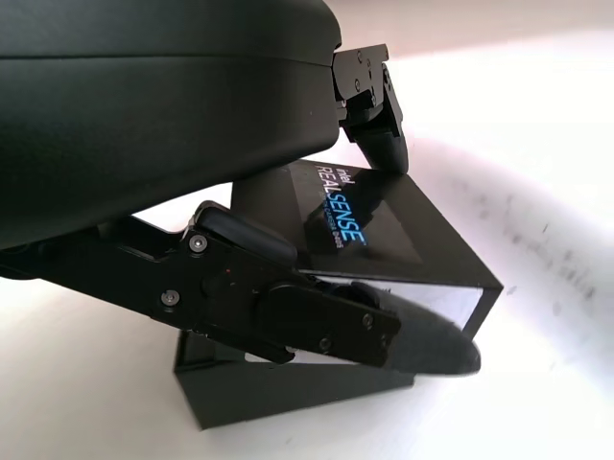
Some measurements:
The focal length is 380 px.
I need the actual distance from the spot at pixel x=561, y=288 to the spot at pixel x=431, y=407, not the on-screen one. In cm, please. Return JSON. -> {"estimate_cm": 11.7}
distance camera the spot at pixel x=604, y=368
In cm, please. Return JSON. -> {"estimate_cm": 17.4}
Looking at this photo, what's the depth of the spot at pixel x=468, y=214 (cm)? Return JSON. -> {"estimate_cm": 29.0}
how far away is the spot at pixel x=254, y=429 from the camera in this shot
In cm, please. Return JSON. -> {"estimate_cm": 15.9}
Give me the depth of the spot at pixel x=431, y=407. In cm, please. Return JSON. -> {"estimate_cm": 16.4}
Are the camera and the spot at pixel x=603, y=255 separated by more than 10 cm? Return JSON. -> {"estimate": true}
